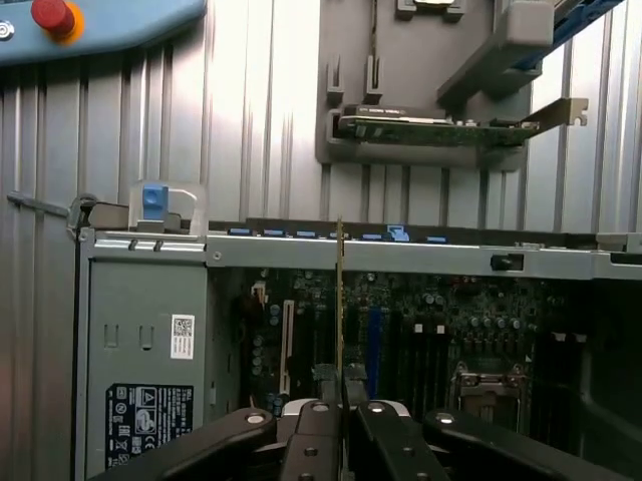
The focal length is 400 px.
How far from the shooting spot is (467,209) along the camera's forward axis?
397 millimetres

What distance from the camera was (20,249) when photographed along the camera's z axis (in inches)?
14.89

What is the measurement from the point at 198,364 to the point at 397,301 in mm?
209

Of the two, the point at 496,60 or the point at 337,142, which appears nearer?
the point at 496,60

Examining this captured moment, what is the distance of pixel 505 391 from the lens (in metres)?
0.378

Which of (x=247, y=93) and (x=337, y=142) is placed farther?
(x=247, y=93)

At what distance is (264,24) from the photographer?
38.2cm

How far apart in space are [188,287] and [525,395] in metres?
0.341

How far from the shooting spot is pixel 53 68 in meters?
0.376

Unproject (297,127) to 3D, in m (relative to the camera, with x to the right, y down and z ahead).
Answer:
(-0.022, -0.115, 0.386)

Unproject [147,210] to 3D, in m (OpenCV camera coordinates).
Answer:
(-0.099, -0.020, 0.227)

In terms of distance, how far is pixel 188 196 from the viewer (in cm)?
25.7

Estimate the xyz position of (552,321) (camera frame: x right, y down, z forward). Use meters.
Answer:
(0.227, 0.074, 0.382)

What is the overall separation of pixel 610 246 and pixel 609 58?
0.689ft

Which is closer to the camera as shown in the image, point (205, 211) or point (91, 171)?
point (205, 211)

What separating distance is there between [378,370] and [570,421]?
198 millimetres

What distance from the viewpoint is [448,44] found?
382mm

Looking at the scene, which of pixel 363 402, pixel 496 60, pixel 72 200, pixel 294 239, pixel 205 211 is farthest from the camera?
pixel 72 200

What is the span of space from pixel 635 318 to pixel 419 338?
0.179 meters

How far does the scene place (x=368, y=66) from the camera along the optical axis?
36.3 cm

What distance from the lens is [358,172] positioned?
39.2cm

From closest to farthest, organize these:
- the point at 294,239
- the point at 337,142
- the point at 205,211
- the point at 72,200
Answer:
1. the point at 294,239
2. the point at 205,211
3. the point at 337,142
4. the point at 72,200

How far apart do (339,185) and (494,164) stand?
0.514 feet
